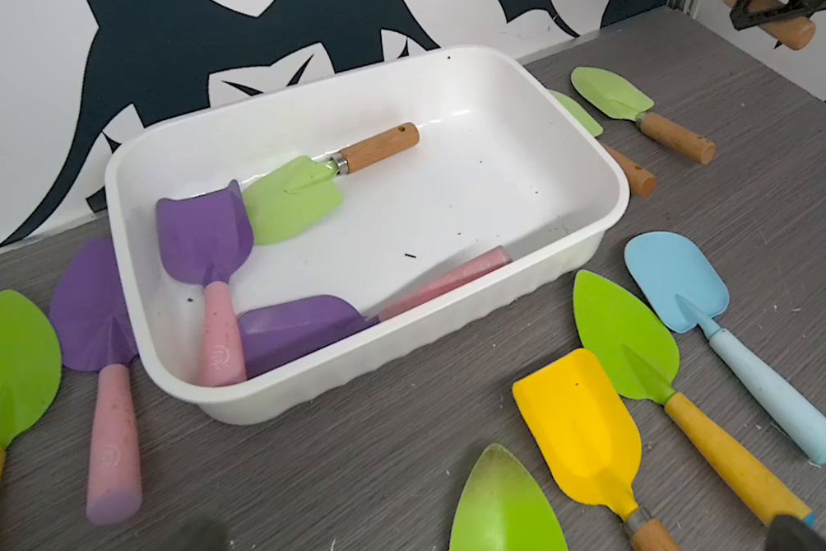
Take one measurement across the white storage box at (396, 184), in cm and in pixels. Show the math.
Actual size: about 35.6 cm
Edges: (129, 312), (562, 106)
Apparent size = sqrt((562 - 129)^2 + (312 - 106)^2) = 480 px
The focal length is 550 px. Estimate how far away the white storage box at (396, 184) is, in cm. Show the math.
Depth = focal length * actual size / apparent size = 550 * 35.6 / 480 = 40.8 cm
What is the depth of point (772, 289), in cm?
47.5
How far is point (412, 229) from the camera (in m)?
0.475
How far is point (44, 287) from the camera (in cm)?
41.7
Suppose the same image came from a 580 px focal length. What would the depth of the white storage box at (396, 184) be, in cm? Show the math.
Depth = focal length * actual size / apparent size = 580 * 35.6 / 480 = 43.0 cm
